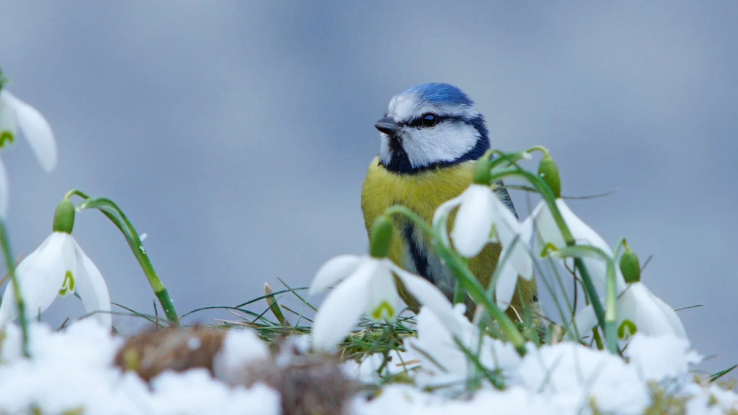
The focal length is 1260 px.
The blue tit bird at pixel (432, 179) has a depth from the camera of 0.31 meters.
